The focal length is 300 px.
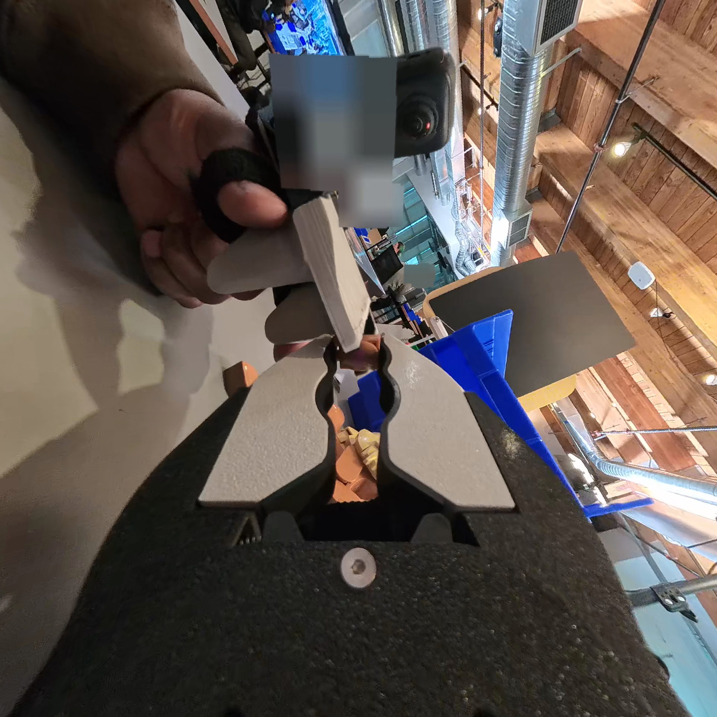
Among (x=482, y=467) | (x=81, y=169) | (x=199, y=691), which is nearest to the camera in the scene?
(x=199, y=691)

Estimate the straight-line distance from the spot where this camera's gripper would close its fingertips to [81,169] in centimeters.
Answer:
18.9

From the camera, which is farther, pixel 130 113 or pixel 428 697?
pixel 130 113

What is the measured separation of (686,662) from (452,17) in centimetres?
999.7

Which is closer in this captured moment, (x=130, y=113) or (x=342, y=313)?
(x=342, y=313)

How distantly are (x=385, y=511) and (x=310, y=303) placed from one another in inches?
4.42

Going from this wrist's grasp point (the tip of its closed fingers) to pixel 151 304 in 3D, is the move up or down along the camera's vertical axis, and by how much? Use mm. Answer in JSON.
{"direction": "up", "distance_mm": 23}

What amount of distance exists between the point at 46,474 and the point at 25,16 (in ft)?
0.657

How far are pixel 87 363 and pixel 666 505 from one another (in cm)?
669.7

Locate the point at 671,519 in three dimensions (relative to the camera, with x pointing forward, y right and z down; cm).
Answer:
(405.2, 421.7, 216.5)

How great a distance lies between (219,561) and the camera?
50 mm

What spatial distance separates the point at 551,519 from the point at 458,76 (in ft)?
20.644

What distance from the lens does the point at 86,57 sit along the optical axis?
14.2 cm

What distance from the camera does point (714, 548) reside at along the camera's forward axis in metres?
3.111

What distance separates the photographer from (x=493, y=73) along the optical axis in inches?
155.82

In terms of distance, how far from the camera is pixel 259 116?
0.124 metres

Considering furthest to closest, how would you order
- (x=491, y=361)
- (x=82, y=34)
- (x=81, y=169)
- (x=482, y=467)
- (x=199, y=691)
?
(x=491, y=361) > (x=81, y=169) > (x=82, y=34) > (x=482, y=467) > (x=199, y=691)

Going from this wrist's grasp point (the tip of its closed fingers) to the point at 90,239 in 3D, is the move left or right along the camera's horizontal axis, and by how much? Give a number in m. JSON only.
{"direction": "left", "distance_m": 0.139}

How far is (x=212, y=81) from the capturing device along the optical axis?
50.0 centimetres

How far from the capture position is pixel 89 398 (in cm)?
12.3

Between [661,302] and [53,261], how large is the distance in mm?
4923

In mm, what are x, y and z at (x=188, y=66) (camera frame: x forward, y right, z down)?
(160, -90, -155)

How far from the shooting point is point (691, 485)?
317.0 centimetres

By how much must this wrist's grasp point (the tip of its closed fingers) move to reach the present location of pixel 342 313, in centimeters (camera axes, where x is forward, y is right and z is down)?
(-3.8, -0.5, -0.7)

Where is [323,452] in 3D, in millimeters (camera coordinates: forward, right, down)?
(74, -8, 23)

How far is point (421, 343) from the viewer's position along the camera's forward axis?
15.781ft

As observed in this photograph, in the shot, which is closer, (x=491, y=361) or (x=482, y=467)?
(x=482, y=467)
